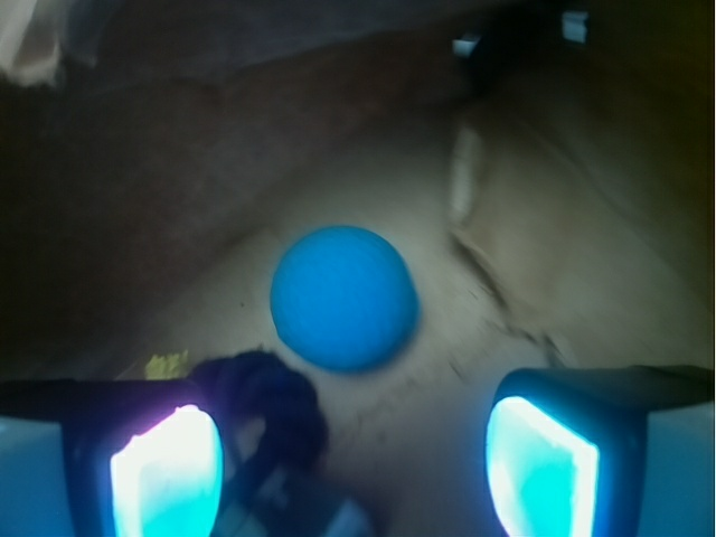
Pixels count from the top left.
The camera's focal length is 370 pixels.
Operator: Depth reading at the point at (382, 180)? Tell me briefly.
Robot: 12.3 centimeters from the camera.
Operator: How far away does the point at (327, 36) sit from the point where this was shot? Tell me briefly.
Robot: Somewhere near 8.6 centimeters.
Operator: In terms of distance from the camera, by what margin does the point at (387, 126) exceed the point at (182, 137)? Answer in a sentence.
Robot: The gap is 2.4 centimeters.
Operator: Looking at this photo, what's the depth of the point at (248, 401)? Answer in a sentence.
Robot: I'd say 10.6 centimeters.
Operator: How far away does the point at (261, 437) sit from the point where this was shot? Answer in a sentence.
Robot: Its depth is about 10.4 centimeters.
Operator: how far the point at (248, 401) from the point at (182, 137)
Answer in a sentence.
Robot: They're about 7.6 centimeters apart.
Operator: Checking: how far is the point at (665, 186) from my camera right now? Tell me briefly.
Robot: Close to 10.7 centimeters.
